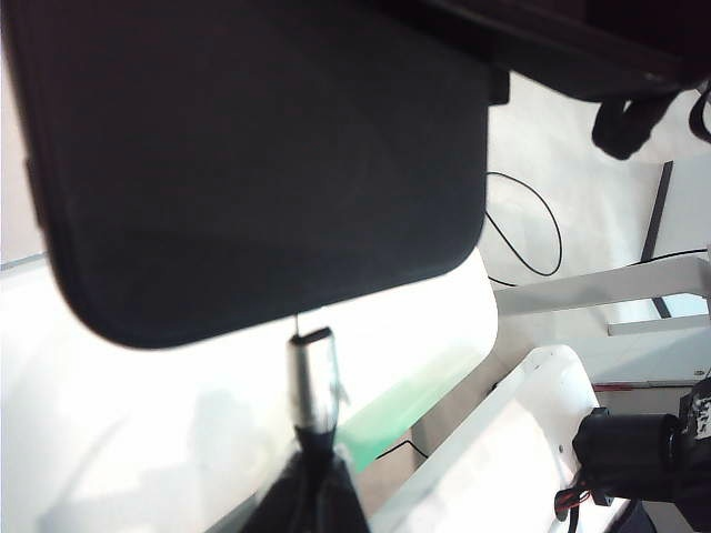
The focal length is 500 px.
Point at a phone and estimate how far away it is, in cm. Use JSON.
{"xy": [257, 154], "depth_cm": 7.6}
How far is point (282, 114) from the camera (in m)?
0.08
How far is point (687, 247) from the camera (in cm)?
255.4
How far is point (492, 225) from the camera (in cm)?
171.3
